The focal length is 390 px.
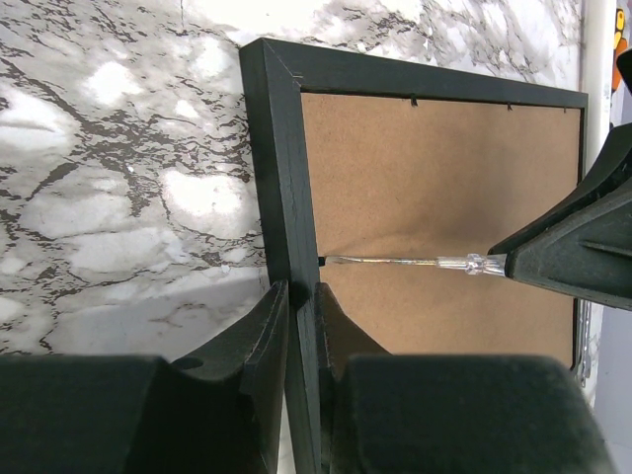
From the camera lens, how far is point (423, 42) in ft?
0.726

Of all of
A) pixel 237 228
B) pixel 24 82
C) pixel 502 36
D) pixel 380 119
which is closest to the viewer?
pixel 24 82

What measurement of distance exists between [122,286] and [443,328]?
0.192 m

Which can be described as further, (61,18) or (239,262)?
(239,262)

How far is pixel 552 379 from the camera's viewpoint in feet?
0.107

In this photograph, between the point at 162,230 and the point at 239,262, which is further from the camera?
the point at 239,262

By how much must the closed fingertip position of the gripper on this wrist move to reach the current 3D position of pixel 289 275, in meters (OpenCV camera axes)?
(-0.005, -0.006, 0.001)

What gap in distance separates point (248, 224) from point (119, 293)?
2.02 inches

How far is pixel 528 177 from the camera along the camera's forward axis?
1.077 feet

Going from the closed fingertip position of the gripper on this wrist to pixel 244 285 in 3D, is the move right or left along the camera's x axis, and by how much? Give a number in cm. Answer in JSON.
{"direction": "left", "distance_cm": 2.2}

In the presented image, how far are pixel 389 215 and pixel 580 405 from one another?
16.6 centimetres

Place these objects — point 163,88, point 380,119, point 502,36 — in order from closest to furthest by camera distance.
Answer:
point 163,88 < point 380,119 < point 502,36

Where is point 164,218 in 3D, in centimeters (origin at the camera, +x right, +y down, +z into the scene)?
(-5.1, -0.8, 12.7)

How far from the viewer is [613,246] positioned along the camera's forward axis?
176 mm

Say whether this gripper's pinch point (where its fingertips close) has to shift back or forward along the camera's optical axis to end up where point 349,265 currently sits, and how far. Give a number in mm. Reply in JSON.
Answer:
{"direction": "forward", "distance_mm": 27}

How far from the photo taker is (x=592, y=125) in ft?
1.442

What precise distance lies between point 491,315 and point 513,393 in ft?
0.949

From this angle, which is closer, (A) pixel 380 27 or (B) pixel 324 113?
(B) pixel 324 113

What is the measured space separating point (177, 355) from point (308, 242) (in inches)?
2.48

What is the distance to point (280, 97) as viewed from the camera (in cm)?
13.8

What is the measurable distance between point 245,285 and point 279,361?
0.145 ft

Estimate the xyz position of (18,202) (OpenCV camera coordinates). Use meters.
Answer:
(-0.079, -0.010, 0.100)

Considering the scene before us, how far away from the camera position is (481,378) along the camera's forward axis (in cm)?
3.3

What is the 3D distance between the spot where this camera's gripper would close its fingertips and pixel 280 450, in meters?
0.076

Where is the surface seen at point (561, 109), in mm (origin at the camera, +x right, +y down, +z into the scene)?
(236, -129, 373)

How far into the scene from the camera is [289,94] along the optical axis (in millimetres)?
141

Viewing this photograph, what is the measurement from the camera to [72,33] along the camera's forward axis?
0.346 feet
